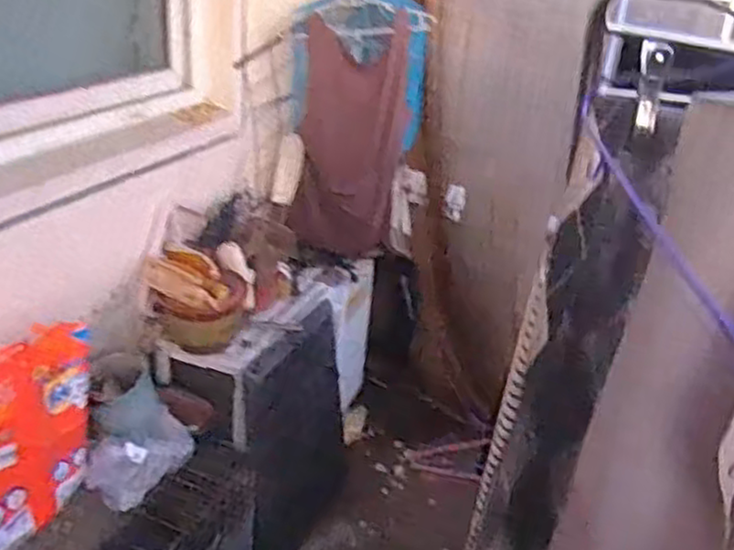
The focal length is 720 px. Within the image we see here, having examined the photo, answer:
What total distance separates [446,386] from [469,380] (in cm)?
8.3

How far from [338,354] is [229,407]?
426 millimetres

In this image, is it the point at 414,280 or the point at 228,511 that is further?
the point at 414,280

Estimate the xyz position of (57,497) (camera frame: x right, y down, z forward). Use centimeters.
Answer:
(-55.9, 40.2, 134.0)

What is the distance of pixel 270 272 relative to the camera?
1.717 m

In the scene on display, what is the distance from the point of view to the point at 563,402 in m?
0.881

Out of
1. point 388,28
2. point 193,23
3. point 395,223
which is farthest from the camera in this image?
point 395,223

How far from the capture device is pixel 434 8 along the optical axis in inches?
79.59

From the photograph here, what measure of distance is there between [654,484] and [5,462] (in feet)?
3.387

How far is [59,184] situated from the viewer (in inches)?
54.21

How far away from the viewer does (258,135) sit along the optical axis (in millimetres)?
1940

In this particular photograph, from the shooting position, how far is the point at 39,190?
4.372 feet

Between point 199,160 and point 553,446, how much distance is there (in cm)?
115.4

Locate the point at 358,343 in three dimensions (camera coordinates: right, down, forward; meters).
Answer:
(-0.023, 0.202, 2.149)

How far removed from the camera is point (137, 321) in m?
1.591

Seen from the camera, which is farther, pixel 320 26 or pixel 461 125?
pixel 461 125

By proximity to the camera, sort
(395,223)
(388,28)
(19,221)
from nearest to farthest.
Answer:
(19,221) < (388,28) < (395,223)

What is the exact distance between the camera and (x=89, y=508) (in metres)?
1.632

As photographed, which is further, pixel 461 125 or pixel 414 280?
pixel 414 280

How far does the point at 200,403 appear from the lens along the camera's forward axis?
5.281 feet

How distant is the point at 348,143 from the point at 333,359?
59.3 centimetres

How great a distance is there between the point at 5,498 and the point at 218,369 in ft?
1.675

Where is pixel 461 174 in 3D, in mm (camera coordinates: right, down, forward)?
(282, -302, 2128)
